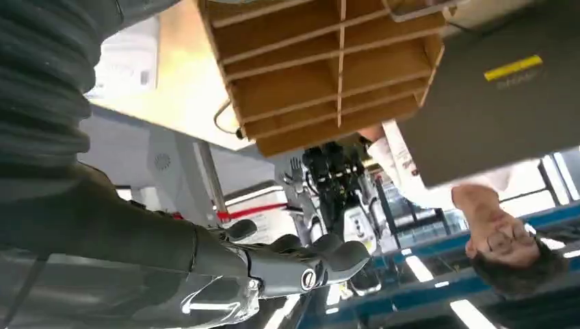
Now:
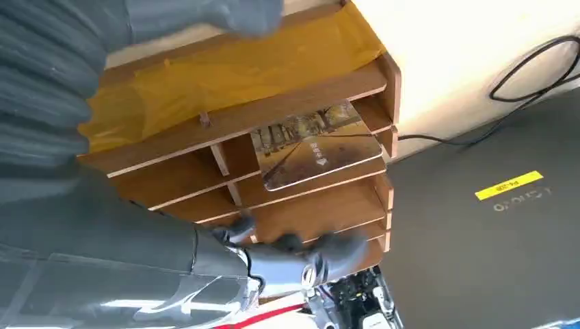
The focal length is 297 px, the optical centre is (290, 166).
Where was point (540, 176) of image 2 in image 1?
[540, 61]
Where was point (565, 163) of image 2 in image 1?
[562, 50]
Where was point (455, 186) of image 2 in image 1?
[468, 68]
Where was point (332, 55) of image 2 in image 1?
out of view
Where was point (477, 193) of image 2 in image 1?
[485, 74]
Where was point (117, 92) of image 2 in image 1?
out of view
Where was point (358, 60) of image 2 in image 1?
out of view
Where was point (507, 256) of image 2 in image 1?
[502, 119]
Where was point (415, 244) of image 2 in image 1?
[431, 113]
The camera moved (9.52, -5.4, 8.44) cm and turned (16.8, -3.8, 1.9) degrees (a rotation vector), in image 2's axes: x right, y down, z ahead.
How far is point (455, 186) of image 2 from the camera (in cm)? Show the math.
Match in image 1: (468, 68)
Lens distortion: small
Without the rotation = (468, 68) rotated by (-16.8, 3.8, -1.9) degrees = (483, 150)
Parallax in y = 150 - 186 = -36 px
Pixels from centre = 150 - 166 = -16 px
Depth = (focal length * move down - pixels from centre * move ahead) / parallax = (297 * (-5.4) - (-16) * 8.44) / (-36) = (-1603.8 - (-135.04)) / (-36) = -1468.76 / (-36) = 40.8 cm
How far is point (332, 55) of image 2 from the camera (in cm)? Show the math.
Match in image 1: out of view, so can't triangulate
Depth by eye ≈ 17.7 cm
